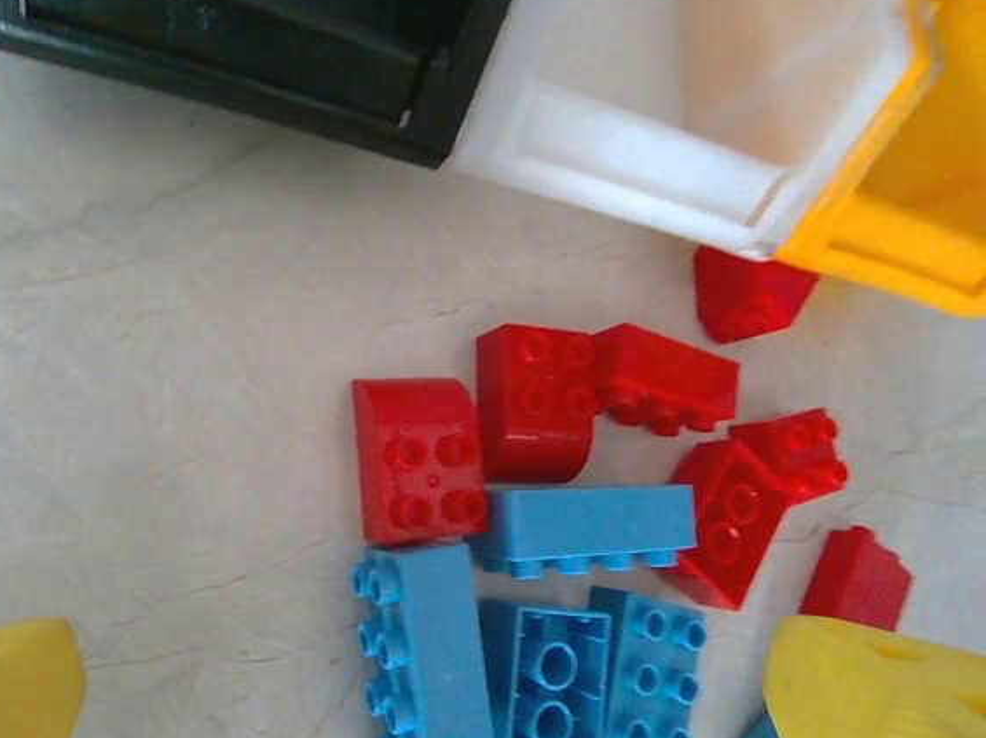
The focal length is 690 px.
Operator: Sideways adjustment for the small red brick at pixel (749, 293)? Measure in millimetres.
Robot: Probably 117 millimetres right.
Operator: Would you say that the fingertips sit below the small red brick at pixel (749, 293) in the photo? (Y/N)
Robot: Y.
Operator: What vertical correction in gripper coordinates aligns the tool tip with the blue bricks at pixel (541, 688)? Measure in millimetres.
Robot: For the arm to point straight at the blue bricks at pixel (541, 688), its up/down shift in gripper coordinates is 90 millimetres down.
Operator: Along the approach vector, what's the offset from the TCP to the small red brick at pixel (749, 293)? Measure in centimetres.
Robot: It's 16 centimetres.
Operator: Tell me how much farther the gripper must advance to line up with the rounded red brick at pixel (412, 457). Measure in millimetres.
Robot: Approximately 92 millimetres.
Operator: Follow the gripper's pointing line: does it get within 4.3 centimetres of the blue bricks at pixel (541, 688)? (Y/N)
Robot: N
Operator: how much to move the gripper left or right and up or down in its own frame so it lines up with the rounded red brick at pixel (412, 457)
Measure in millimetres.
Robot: Move the gripper 2 millimetres left and 25 millimetres down.
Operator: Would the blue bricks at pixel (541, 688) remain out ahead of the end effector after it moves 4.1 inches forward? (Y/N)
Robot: N
